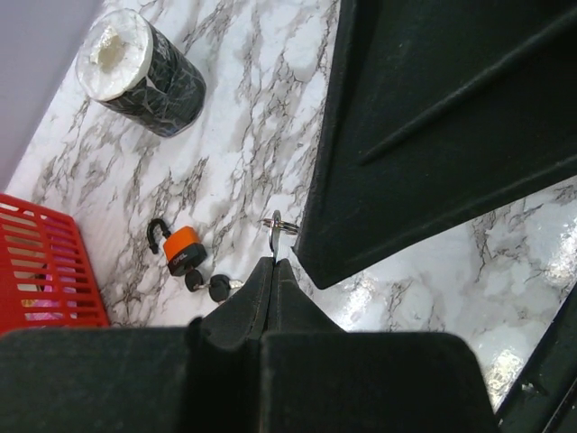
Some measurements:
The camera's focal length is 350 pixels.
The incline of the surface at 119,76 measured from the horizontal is 6 degrees.
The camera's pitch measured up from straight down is 24 degrees.
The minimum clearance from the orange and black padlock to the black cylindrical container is 10.8 cm.
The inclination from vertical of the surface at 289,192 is 90 degrees.
